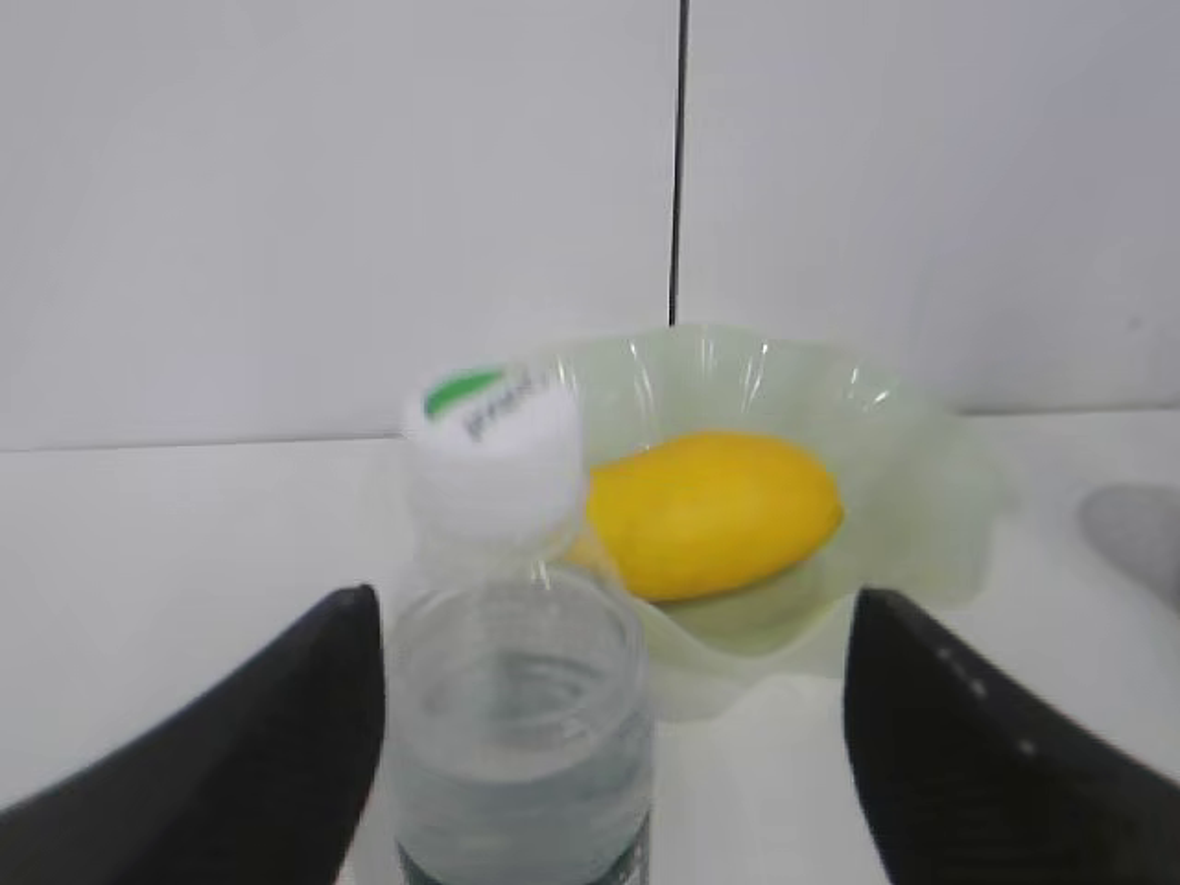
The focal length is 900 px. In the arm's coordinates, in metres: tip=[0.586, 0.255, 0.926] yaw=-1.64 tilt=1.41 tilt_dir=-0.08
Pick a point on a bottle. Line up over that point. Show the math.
Bottle: at (519, 721)
Going straight down, the gripper lands: below the picture
Offset right in the picture ≈ -0.014 m
Offset up in the picture ≈ 0.029 m
Picture right, in the arm's axes = (cos(yaw), sin(yaw)) = (cos(-1.64), sin(-1.64)) = (-0.069, -0.998)
Picture up, in the arm's axes = (-sin(yaw), cos(yaw)) = (0.998, -0.069)
Move = offset right × picture right + offset up × picture up = -0.014 × (-0.069, -0.998) + 0.029 × (0.998, -0.069) = (0.030, 0.012) m
Goal = tip + move = (0.586, 0.255) + (0.030, 0.012) = (0.616, 0.267) m
Distance to move = √(0.030² + 0.012²) = 0.032 m
Lined up already (within 0.02 m)? 0.032 ≥ 0.02, so no
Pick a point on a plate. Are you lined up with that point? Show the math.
Plate: at (885, 415)
Going straight down, the gripper lands: below the picture
Offset right in the picture ≈ 0.128 m
Offset up in the picture ≈ 0.249 m
Picture right, in the arm's axes = (cos(yaw), sin(yaw)) = (cos(-1.64), sin(-1.64)) = (-0.069, -0.998)
Picture up, in the arm's axes = (-sin(yaw), cos(yaw)) = (0.998, -0.069)
Move = offset right × picture right + offset up × picture up = 0.128 × (-0.069, -0.998) + 0.249 × (0.998, -0.069) = (0.240, -0.145) m
Goal = tip + move = (0.586, 0.255) + (0.240, -0.145) = (0.826, 0.110) m
Distance to move = √(0.240² + (-0.145)²) = 0.280 m
Lined up (within 0.02 m)? 0.280 ≥ 0.02, so no
